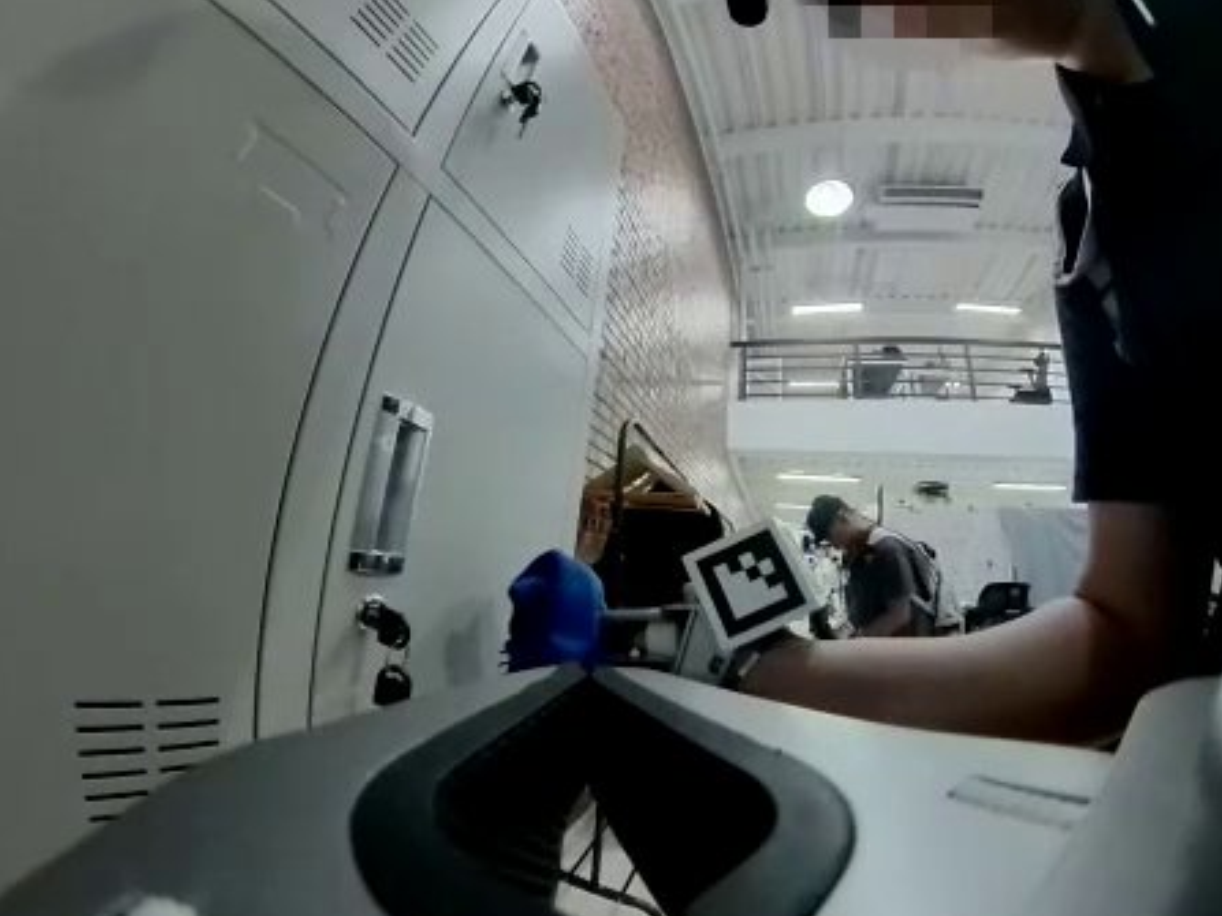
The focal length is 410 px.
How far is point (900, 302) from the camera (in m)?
4.186
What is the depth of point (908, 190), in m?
3.207
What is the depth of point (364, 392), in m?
0.212
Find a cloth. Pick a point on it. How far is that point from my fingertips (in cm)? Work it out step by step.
Where the fingertips would meet: at (615, 661), depth ≈ 11.0 cm
Cloth: at (556, 611), depth ≈ 27.1 cm
Ahead = object depth - fingertip depth = 27.1 - 11.0 = 16.1 cm
Right of the fingertips ≈ -2.9 cm
Down from the fingertips ≈ 4.1 cm
Distance = √(ahead² + right² + down²) = √(16.1² + (-2.9)² + 4.1²) = 16.9 cm
